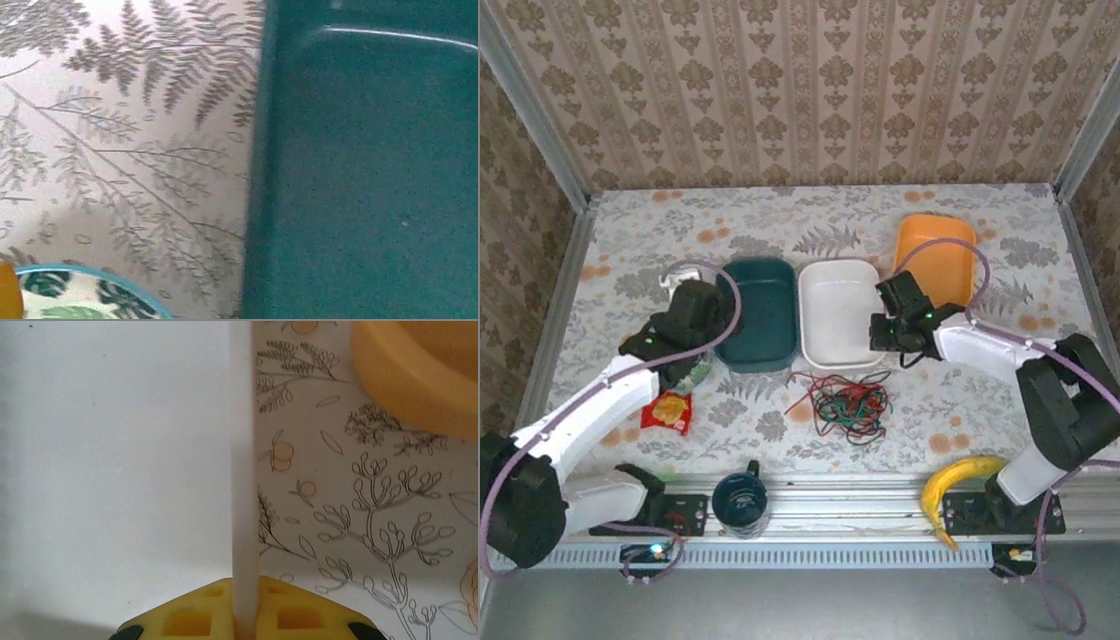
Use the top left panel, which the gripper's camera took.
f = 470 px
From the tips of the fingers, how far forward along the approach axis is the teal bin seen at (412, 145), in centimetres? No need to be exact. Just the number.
15

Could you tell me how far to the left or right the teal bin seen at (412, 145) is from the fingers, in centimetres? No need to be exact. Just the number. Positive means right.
9

